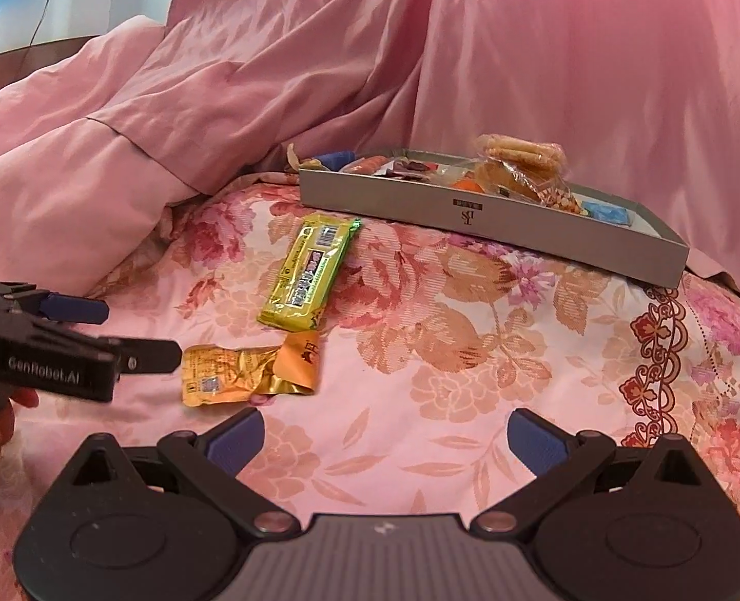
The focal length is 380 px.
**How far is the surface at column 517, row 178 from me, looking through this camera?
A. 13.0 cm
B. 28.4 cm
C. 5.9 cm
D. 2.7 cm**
B.

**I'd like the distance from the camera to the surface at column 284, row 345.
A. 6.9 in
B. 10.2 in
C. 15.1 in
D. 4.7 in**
B.

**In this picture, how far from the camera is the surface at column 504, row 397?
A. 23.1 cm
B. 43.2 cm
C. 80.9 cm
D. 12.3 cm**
A.

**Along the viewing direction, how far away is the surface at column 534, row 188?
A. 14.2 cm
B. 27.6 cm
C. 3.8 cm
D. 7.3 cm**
B.

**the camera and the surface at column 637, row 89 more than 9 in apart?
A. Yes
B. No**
A.

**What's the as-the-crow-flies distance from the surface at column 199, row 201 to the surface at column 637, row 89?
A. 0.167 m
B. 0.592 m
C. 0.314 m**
B.

